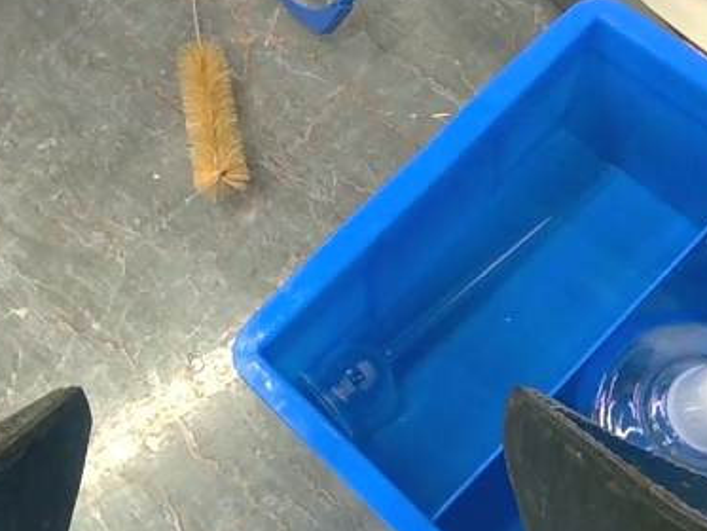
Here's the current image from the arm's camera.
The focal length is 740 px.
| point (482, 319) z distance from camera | 33.4 cm |
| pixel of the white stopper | (706, 410) |
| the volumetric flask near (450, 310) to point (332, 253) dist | 8.9 cm |
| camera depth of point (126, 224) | 37.2 cm |
